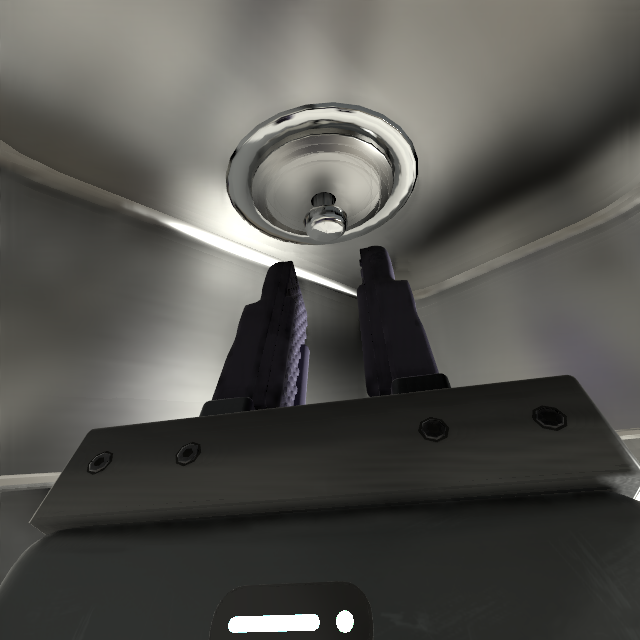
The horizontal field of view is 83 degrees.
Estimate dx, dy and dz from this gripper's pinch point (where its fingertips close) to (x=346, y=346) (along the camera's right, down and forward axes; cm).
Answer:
(1.4, 3.5, 11.3)

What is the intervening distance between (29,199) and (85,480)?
0.459ft

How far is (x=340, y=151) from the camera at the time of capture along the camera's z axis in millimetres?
148

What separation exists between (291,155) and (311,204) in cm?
2.9

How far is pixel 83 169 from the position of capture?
155 millimetres

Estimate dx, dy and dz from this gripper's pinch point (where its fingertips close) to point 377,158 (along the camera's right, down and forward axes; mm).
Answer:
(20, -54, 2)

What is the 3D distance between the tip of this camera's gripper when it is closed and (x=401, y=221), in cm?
7.9

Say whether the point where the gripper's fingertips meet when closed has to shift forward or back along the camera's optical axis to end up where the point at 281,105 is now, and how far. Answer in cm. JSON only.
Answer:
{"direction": "back", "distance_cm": 1.8}

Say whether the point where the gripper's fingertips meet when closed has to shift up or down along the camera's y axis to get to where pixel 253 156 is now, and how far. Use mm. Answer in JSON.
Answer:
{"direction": "up", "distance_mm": 54}

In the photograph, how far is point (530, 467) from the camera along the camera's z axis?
51 millimetres

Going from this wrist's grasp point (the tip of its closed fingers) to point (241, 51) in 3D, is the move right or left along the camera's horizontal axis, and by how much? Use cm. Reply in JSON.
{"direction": "left", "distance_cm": 3.0}

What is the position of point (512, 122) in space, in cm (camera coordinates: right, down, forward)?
(8.0, -8.2, 15.0)

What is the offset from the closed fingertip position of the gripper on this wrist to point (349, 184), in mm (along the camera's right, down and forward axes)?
(8, -46, 12)

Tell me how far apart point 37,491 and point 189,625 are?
0.690 ft

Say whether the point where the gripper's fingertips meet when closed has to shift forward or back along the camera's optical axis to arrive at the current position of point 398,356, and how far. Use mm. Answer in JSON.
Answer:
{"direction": "back", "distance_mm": 65}

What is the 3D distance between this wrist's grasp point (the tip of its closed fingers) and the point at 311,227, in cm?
2.9

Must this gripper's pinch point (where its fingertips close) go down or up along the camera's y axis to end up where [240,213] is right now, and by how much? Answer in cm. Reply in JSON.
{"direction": "up", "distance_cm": 3.9}

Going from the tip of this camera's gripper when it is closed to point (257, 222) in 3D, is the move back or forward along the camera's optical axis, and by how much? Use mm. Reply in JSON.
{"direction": "forward", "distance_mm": 42}

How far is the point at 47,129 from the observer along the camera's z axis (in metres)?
0.136

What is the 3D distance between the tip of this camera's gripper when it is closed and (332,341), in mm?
109
